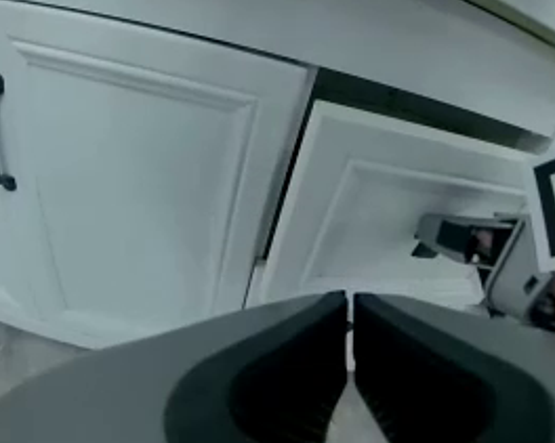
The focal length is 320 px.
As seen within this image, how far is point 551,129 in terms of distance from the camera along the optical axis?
0.262 meters

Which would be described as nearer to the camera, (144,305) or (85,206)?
(85,206)

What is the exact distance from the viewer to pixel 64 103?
252 mm

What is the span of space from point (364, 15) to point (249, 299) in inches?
13.57

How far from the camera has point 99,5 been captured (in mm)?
199

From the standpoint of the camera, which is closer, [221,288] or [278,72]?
[278,72]

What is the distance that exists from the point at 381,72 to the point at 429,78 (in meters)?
0.046

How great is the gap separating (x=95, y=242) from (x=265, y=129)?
0.796 ft

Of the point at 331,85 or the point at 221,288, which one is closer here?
the point at 331,85

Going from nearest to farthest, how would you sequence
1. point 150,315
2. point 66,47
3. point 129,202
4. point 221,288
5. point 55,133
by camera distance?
point 66,47, point 55,133, point 129,202, point 221,288, point 150,315

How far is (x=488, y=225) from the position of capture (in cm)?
19.1

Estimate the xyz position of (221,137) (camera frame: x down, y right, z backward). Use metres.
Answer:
(-0.071, -0.050, -0.273)

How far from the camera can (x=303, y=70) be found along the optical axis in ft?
0.759

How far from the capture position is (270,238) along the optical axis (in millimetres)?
351

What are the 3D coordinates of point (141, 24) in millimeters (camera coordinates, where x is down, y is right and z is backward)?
(-144, -112, -212)

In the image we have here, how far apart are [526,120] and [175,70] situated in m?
0.346

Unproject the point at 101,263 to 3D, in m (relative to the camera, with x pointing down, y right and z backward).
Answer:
(0.057, -0.211, -0.383)

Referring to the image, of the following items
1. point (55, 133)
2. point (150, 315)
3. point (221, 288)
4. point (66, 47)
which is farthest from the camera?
point (150, 315)

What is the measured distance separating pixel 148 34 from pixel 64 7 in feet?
0.255

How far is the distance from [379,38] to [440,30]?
55mm

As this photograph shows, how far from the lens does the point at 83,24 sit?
207 millimetres

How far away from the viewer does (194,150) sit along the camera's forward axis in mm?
281

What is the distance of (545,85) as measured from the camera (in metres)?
0.227
